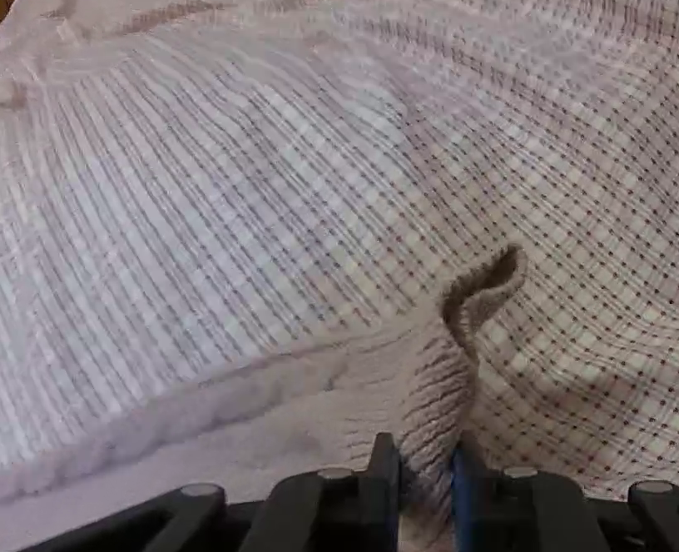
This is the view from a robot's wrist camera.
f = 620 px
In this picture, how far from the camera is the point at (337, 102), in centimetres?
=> approximately 31.8 cm
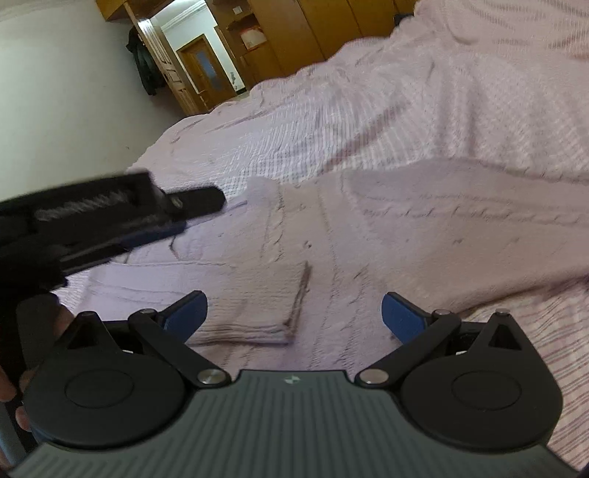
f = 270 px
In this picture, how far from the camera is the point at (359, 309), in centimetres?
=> approximately 17.7 cm
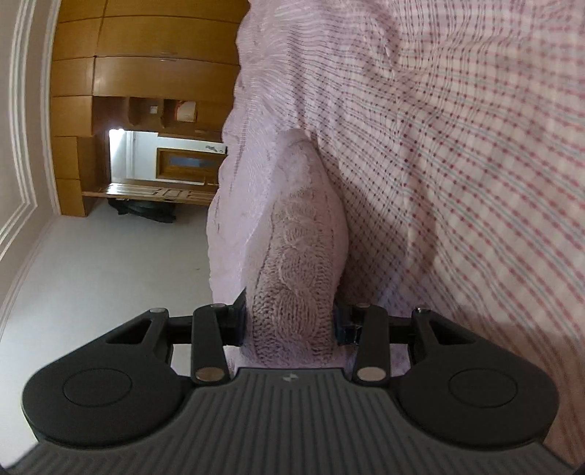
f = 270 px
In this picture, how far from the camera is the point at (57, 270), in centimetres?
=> approximately 204.7 cm
